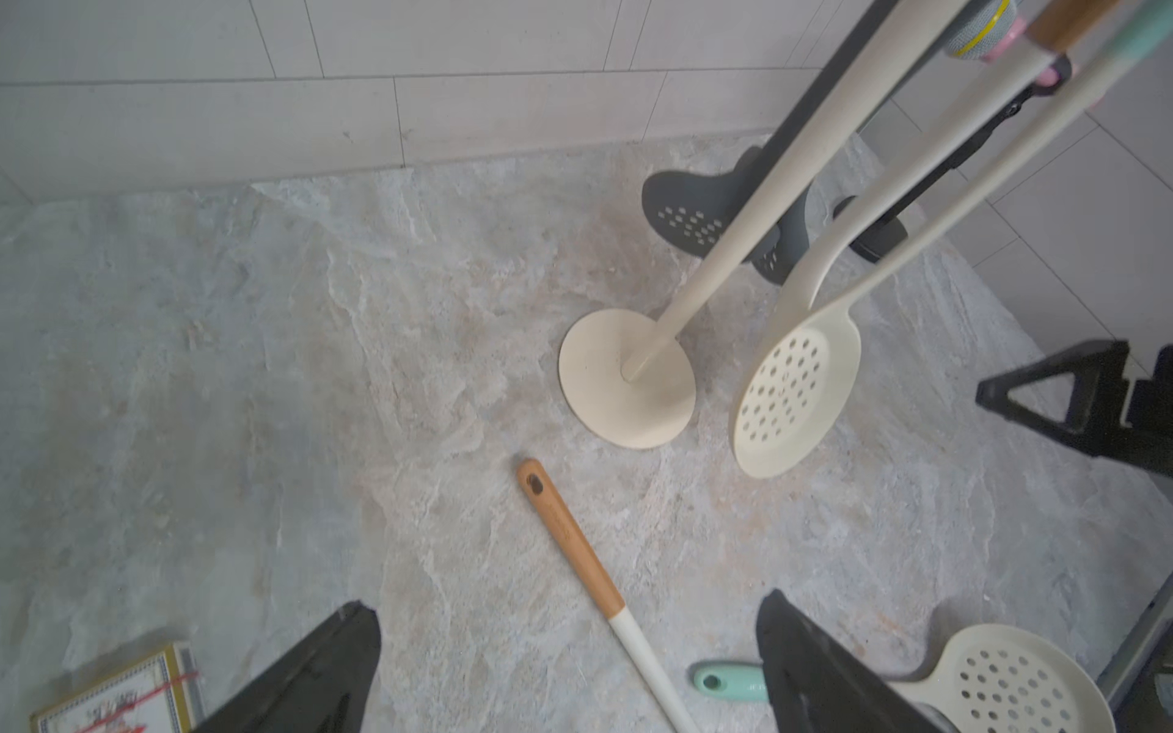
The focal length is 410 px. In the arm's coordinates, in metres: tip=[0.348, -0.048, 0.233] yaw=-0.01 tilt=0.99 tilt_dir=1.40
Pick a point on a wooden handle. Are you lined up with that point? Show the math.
Wooden handle: pixel (535, 482)
Where the gripper would land if lowered vertically: (493, 621)
Offset right in the image ≈ 0.022 m
Offset up in the image ≈ 0.087 m
Image right, in the arm's axes = (cos(yaw), sin(yaw)) = (cos(-0.01), sin(-0.01)) = (1.000, -0.010)
Image up, in the arm's axes = (-sin(yaw), cos(yaw)) = (0.010, 1.000)
Move = offset right × image right + offset up × image up = 0.022 × (1.000, -0.010) + 0.087 × (0.010, 1.000) = (0.023, 0.087) m
Target = tip + move = (0.348, -0.048) + (0.023, 0.087) = (0.371, 0.039) m
Distance to move = √(0.023² + 0.087²) = 0.090 m
Lined up (within 0.02 m)? 0.090 ≥ 0.02, so no
